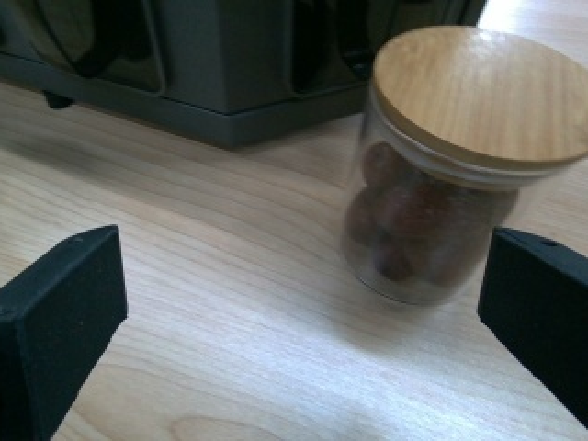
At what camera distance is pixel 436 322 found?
183 mm

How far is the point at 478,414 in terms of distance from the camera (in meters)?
0.16

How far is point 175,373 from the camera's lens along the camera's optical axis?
156 millimetres

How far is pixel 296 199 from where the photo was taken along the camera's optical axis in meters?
0.22

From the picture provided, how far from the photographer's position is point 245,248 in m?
0.20

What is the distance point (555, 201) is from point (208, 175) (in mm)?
188

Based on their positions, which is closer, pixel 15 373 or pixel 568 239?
pixel 15 373

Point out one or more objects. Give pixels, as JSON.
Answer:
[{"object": "brown jar", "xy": [436, 184]}]

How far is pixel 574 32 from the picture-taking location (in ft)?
1.05

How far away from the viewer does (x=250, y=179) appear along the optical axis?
0.752ft

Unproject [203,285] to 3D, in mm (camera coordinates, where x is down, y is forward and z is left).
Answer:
(31, 184, 43)

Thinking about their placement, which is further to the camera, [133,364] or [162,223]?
[162,223]

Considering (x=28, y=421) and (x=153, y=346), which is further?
(x=153, y=346)

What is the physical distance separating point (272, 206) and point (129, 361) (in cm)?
10.4

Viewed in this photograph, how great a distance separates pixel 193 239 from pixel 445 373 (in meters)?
0.13

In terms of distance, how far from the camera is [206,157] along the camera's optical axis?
23.8 centimetres

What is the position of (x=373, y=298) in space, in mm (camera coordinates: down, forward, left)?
(36, 188, -37)

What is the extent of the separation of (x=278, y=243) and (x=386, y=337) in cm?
6.8
